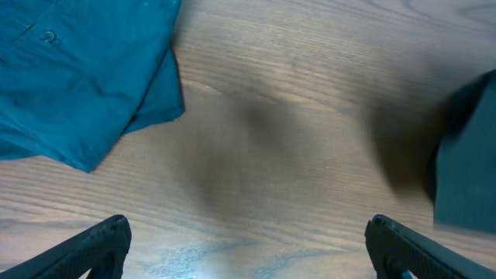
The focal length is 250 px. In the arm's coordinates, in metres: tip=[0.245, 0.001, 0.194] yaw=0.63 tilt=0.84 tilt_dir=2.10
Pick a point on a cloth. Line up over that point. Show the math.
Cloth: pixel (90, 80)
Spot straight below the gripper: (228, 236)
Gap right in the picture: about -0.171 m
Gap up in the picture: about 0.167 m
Picture right, in the arm's axes = (cos(yaw), sin(yaw)) = (cos(0.63), sin(0.63)) = (0.808, 0.589)
Picture up, in the arm's axes = (-sin(yaw), cos(yaw)) = (-0.589, 0.808)
Move = gap right * picture right + gap up * picture up = -0.171 * (0.808, 0.589) + 0.167 * (-0.589, 0.808) = (-0.237, 0.034) m
New position = tip + move = (0.245, 0.001) + (-0.237, 0.034) = (0.008, 0.035) m
Length of the move = sqrt((-0.237)^2 + 0.034^2) = 0.239 m
Lined up already (within 0.02 m)? 0.239 >= 0.02, so no
